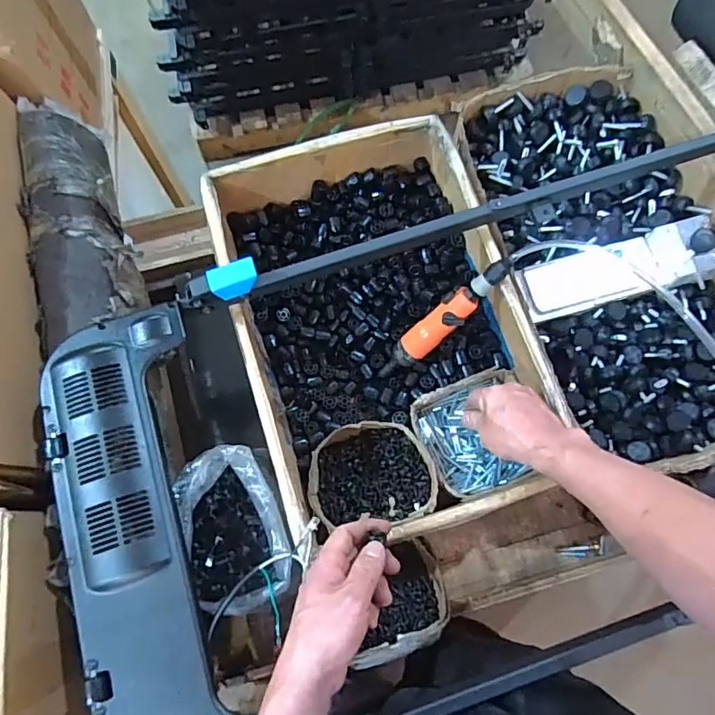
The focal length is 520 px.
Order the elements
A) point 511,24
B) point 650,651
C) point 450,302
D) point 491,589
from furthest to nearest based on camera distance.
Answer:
point 511,24 → point 650,651 → point 491,589 → point 450,302

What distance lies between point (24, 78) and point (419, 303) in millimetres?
621

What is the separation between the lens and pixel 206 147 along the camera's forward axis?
64.15 inches

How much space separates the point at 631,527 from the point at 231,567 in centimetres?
42.4

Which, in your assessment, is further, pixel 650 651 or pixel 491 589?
pixel 650 651

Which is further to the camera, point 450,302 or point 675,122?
point 675,122

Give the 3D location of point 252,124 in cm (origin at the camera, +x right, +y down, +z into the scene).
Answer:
(-32.6, -72.5, 163.1)

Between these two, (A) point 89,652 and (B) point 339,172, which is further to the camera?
(B) point 339,172

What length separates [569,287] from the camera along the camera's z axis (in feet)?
2.484

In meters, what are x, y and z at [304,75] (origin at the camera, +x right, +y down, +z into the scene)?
(-0.169, -0.904, 1.676)

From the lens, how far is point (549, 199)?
66.6 centimetres

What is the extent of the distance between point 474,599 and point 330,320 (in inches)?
18.00

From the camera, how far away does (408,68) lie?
5.723 ft

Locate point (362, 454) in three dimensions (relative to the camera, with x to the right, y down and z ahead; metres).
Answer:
(0.007, 0.137, 0.738)

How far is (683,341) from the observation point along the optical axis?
73.6 centimetres

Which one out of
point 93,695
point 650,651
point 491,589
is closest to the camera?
point 93,695

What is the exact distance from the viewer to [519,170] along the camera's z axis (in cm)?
81.4

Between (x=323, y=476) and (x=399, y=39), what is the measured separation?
1.552m

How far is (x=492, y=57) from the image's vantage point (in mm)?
1647

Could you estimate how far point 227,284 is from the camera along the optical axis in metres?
0.582

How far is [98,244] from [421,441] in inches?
19.47

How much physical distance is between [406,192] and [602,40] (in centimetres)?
40.2

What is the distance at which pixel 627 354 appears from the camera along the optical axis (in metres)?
0.753
